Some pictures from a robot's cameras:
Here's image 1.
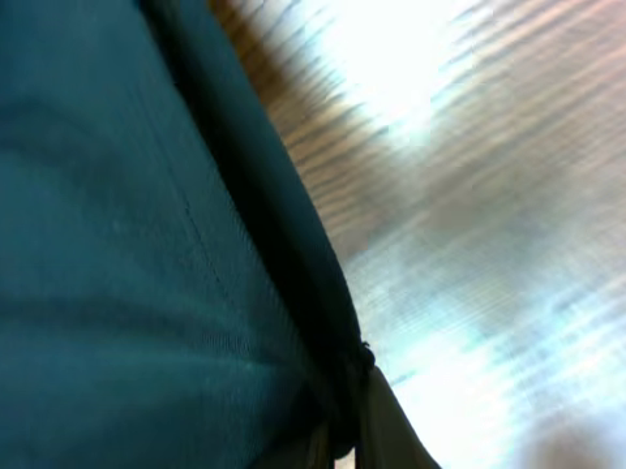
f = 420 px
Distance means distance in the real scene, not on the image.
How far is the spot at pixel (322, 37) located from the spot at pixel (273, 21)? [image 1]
Measured in 3D, the distance from the spot at pixel (322, 37) to the spot at pixel (273, 21) is 1.1 inches.

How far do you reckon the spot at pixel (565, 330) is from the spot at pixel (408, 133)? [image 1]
A string stretched from the spot at pixel (565, 330) to the spot at pixel (408, 133) would measure 5.6 inches.

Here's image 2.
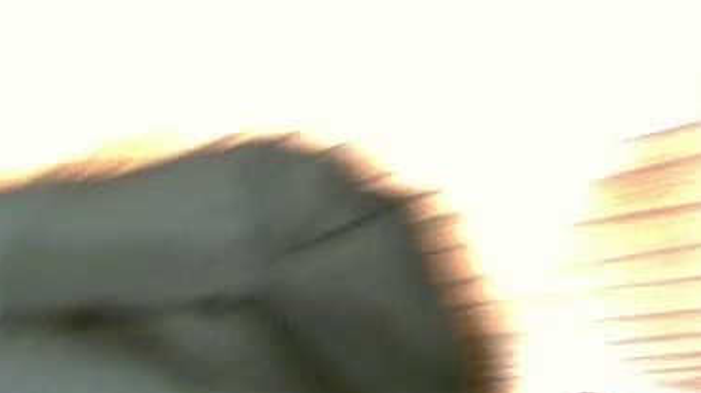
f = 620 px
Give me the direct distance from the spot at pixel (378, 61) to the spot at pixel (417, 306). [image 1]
Between the spot at pixel (378, 61) and the spot at pixel (417, 306), the distance is 5.5 inches.

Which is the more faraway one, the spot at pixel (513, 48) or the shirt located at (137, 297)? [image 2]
Between the spot at pixel (513, 48) and the shirt located at (137, 297), the greater distance from the camera belongs to the shirt located at (137, 297).

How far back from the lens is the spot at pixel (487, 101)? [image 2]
Relative to the camera, the spot at pixel (487, 101) sits at a depth of 7.0 inches.

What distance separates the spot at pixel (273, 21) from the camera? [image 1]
The image puts the spot at pixel (273, 21) at a depth of 8.9 inches.

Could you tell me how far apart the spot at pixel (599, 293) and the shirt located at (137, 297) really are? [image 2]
In the real scene, the spot at pixel (599, 293) and the shirt located at (137, 297) are separated by 6.2 inches, point to point.

